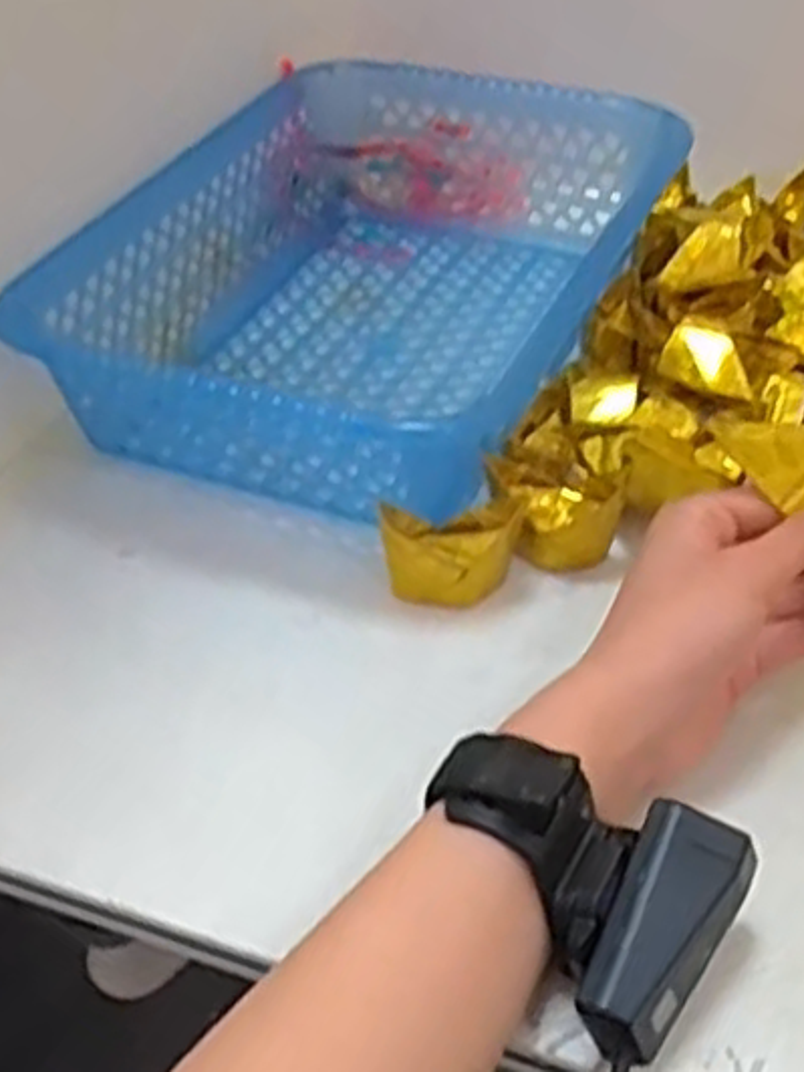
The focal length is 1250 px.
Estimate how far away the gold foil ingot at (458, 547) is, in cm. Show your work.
Edge pixels: (379, 531), (521, 531)
Real span ≈ 5.8 cm
Apparent span = 521 − 379 = 142 px
Depth = focal length × real span / apparent span = 1250 × 5.8 / 142 = 51.1 cm
